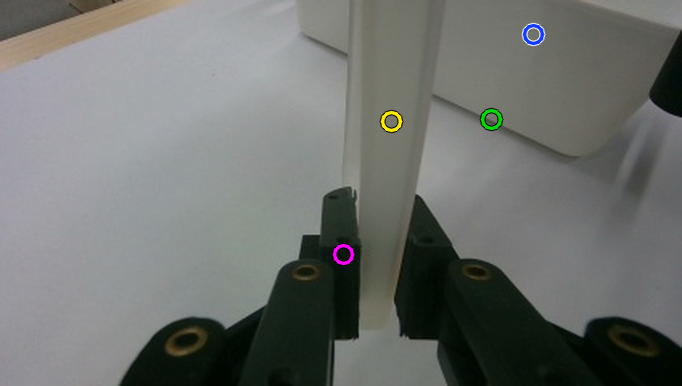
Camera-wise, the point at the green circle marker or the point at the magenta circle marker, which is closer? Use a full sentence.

Measured from the camera, the closer of the point at the green circle marker and the point at the magenta circle marker is the point at the magenta circle marker.

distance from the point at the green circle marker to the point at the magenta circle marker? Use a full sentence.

The real-world distance between the point at the green circle marker and the point at the magenta circle marker is approximately 21.7 cm.

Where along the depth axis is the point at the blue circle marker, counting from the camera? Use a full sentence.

The camera depth at the point at the blue circle marker is 19.8 cm.

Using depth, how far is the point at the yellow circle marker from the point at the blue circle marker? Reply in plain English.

Straight-line distance, the point at the yellow circle marker to the point at the blue circle marker: 18.5 cm.

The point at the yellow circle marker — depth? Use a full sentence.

Along the camera's viewing axis, the point at the yellow circle marker is 6.4 cm out.

